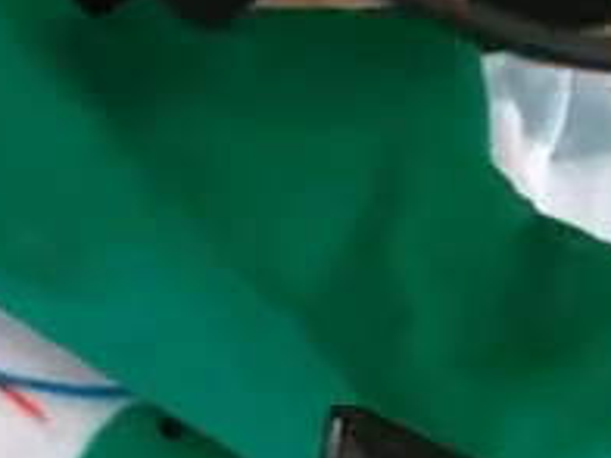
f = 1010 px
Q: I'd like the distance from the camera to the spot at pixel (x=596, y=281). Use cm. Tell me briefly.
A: The spot at pixel (x=596, y=281) has a depth from the camera of 27 cm.
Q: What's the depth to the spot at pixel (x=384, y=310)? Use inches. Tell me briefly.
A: The spot at pixel (x=384, y=310) appears at a camera distance of 11 in.
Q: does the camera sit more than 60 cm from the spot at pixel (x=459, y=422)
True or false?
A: False.
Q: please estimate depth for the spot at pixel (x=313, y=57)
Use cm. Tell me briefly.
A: The z-distance from the camera to the spot at pixel (x=313, y=57) is 30 cm.
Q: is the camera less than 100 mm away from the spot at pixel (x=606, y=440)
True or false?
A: False.
